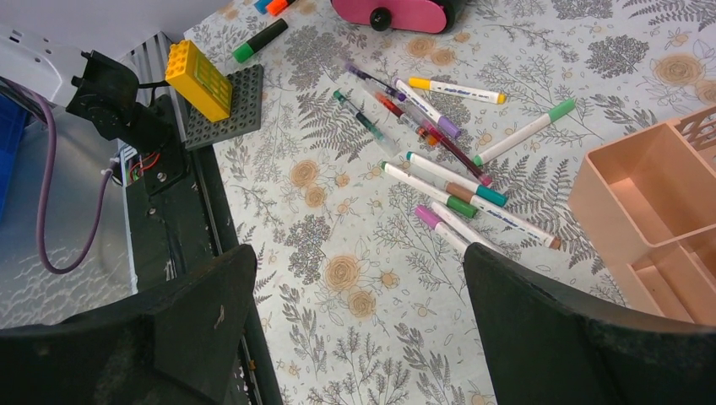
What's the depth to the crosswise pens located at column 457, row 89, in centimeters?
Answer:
44.3 centimeters.
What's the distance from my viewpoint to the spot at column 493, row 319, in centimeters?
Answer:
11.7 centimeters.
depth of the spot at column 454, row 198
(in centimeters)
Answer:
38.7 centimeters.
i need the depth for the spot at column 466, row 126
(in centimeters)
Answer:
42.8 centimeters.
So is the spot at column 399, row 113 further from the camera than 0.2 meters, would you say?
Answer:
Yes.
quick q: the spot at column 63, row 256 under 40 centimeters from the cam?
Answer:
No.
